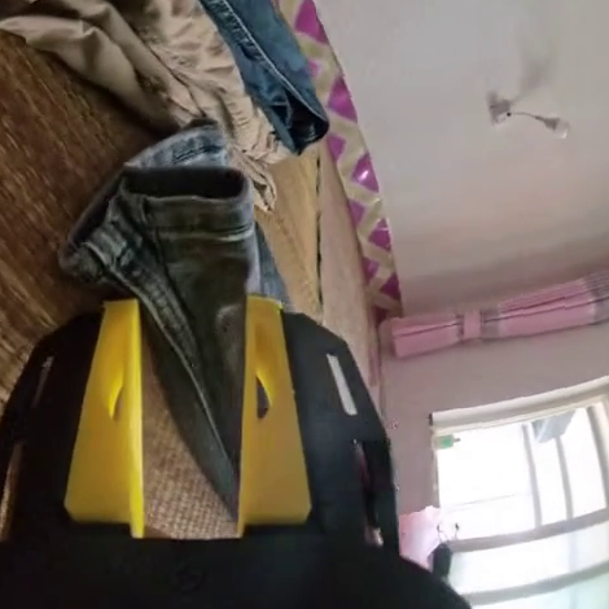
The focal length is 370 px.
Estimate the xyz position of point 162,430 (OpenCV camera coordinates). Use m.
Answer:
(-0.075, 0.071, 0.184)

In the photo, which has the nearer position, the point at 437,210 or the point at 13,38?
the point at 13,38

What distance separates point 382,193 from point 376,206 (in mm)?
93

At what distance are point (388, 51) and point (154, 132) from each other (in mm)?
2036

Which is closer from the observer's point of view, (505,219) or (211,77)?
(211,77)

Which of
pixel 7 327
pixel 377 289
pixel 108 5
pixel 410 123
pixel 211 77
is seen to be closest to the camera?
pixel 7 327

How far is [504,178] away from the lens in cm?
218.1

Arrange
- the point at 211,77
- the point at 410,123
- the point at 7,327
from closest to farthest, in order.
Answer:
1. the point at 7,327
2. the point at 211,77
3. the point at 410,123

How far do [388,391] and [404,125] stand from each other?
66.70 inches

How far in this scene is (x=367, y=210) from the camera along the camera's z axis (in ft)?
7.77

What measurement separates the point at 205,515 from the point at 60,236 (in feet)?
0.63

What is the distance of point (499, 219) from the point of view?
93.19 inches

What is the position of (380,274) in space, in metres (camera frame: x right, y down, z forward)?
(0.559, -0.216, 2.707)

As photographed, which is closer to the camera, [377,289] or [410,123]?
[410,123]

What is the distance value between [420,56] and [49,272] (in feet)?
7.31

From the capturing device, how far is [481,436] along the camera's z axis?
2338 mm

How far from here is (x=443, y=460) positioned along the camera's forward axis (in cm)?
228.6

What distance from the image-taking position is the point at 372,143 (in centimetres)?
210.0

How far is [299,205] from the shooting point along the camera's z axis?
2.184ft

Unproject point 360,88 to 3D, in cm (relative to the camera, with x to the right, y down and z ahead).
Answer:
(37.8, -118.2, 187.9)

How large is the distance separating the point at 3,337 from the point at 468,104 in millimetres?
2397

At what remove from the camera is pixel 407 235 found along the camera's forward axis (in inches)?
98.95

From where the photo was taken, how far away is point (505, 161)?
6.912ft
